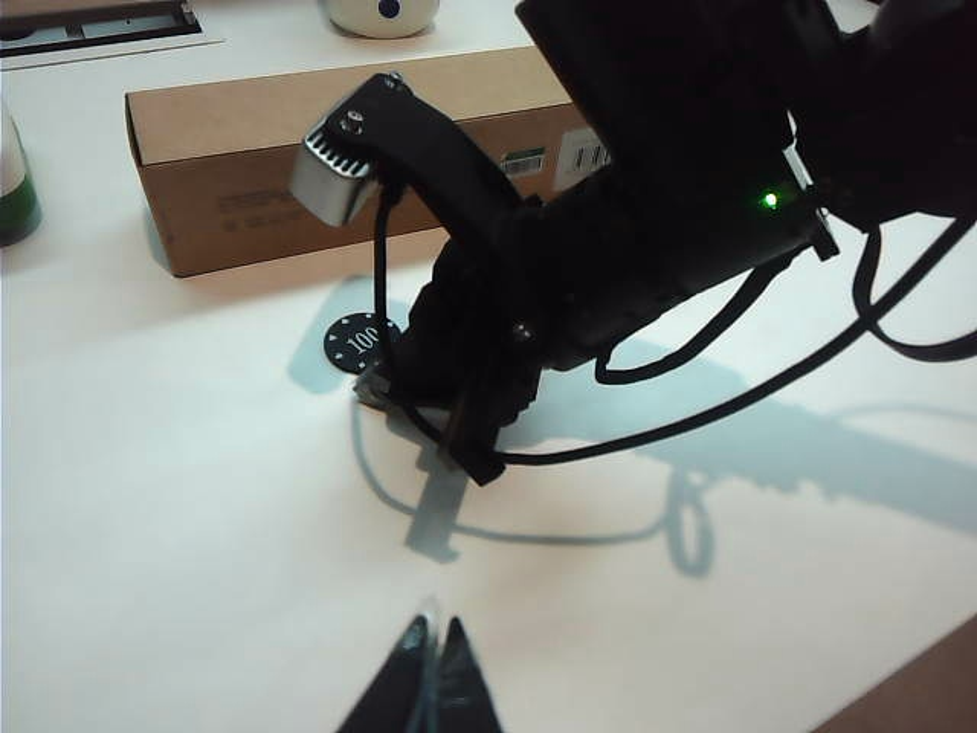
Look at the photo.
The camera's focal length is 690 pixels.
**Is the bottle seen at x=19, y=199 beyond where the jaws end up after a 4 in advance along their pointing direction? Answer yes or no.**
yes

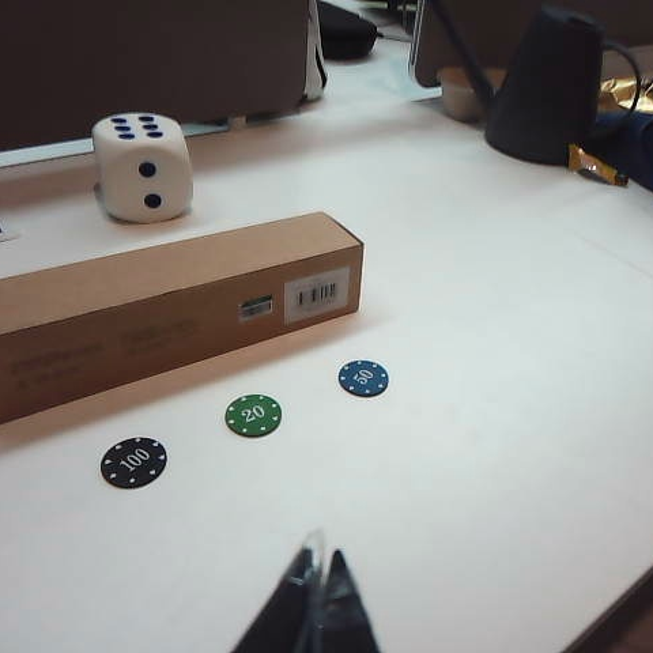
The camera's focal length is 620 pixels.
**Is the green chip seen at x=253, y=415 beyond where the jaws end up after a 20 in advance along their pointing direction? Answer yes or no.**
no

